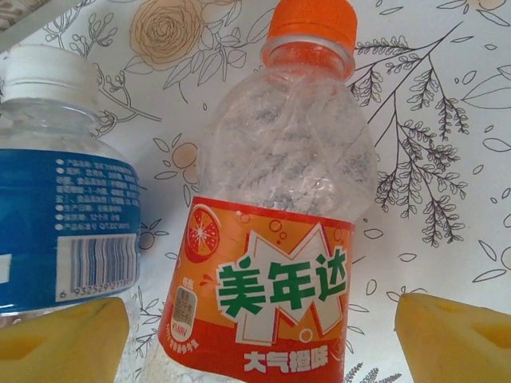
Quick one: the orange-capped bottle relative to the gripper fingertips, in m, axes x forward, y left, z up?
-0.022, 0.001, 0.008
